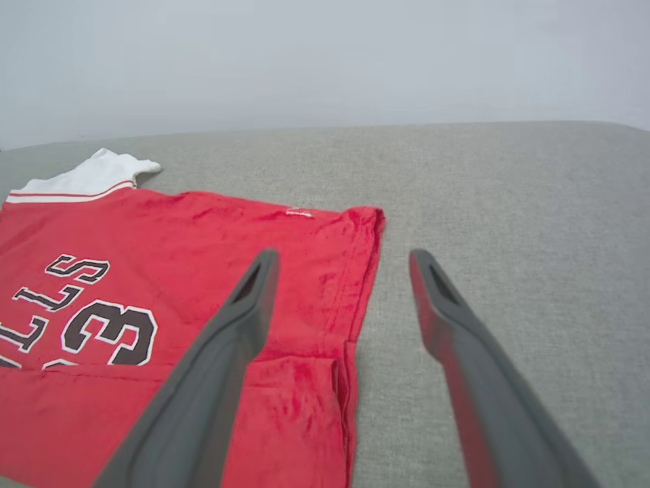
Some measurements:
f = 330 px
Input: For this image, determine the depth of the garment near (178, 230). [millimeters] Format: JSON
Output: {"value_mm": 313}
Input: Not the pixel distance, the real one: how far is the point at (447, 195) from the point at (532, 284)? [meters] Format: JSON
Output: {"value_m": 0.11}
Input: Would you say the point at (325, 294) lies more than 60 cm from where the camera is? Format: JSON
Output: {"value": false}
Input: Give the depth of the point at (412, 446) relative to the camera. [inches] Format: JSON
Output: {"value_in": 7}
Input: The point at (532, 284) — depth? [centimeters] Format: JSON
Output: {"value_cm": 23}
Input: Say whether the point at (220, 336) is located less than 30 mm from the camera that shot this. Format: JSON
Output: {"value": false}
